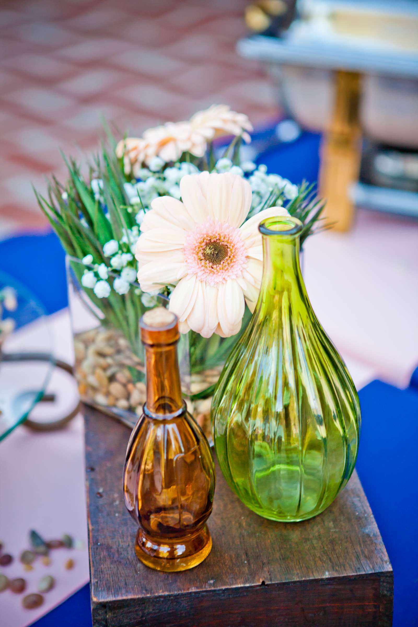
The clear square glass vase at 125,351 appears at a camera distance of 648 millimeters.
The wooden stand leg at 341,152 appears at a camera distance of 1294 millimeters.
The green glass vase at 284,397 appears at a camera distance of 532 millimeters.
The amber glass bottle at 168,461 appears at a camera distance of 518 millimeters.
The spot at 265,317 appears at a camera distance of 533 millimeters.
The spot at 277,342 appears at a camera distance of 532 millimeters.
